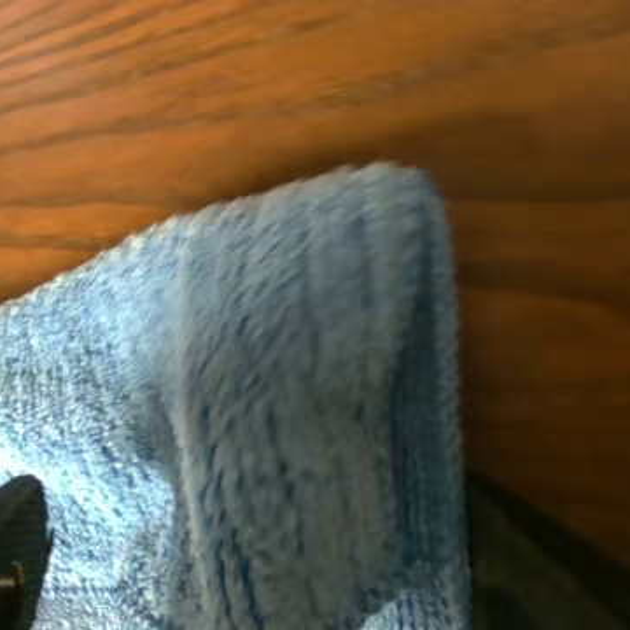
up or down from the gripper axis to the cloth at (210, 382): up
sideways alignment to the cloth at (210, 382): left by 0.005 metres
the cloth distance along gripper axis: 0.011 metres
